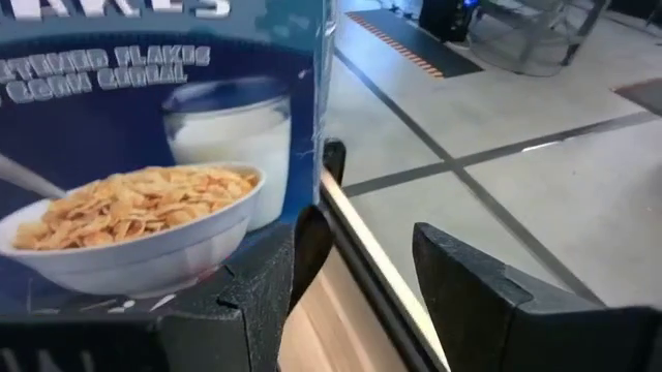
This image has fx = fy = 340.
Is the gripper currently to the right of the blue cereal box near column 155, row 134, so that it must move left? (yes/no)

Yes.

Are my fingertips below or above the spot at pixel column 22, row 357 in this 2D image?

Above.

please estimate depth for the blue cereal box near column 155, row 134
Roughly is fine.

6 inches.

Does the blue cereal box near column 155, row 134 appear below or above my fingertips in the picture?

Above.

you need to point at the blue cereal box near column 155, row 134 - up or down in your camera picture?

Up.

